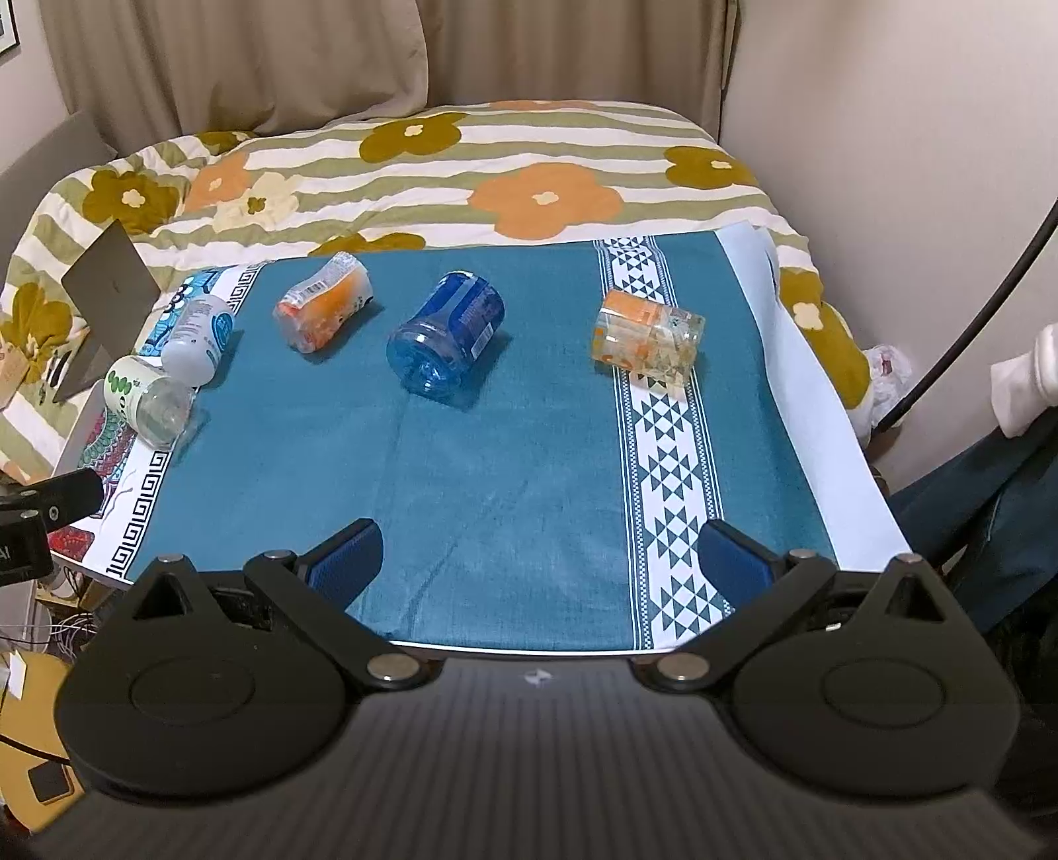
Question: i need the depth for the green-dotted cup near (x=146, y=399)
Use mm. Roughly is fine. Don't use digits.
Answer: Three hundred twenty-four millimetres.

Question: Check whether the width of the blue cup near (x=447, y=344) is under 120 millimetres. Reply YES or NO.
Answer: YES.

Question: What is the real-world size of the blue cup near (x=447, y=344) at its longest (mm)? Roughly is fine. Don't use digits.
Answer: One hundred five millimetres.

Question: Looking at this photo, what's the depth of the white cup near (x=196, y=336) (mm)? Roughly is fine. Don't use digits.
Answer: Three hundred sixty-five millimetres.

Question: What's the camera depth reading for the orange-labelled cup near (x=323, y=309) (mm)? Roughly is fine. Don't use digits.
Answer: Three hundred eighty-three millimetres.

